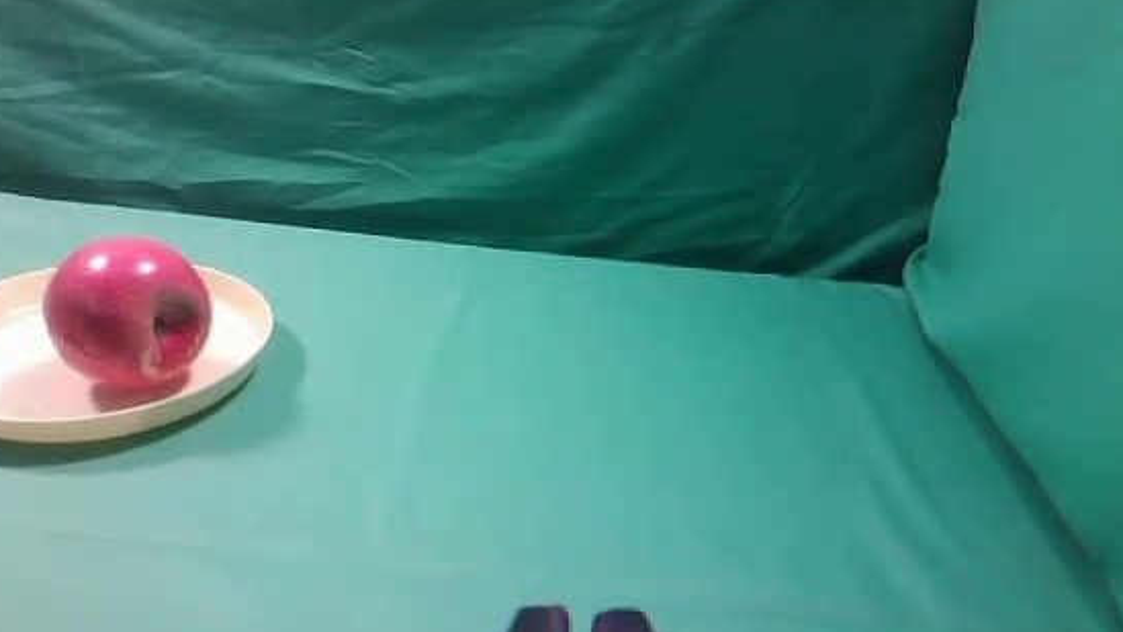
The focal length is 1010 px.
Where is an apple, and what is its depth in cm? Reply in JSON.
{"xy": [127, 303], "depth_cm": 50.3}
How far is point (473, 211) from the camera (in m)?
0.779
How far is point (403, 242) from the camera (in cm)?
73.9
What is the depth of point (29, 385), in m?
0.543
